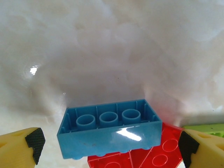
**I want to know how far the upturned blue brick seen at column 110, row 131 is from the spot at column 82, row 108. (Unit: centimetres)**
3.4

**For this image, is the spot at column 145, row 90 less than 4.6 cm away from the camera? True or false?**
false

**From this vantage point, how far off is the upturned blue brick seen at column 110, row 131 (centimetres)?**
8.3

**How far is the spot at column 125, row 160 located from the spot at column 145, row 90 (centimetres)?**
5.6

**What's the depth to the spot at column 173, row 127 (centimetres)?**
10.3

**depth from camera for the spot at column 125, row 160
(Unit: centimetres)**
10.3

